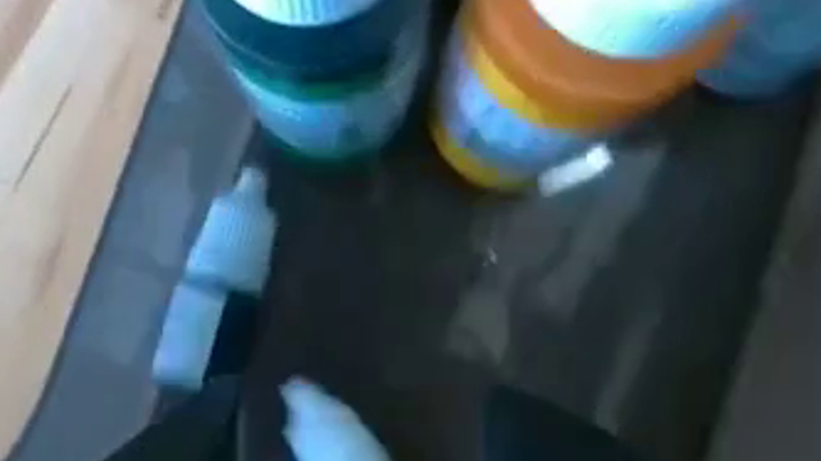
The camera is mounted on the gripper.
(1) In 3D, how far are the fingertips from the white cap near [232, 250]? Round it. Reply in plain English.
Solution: About 6 cm.
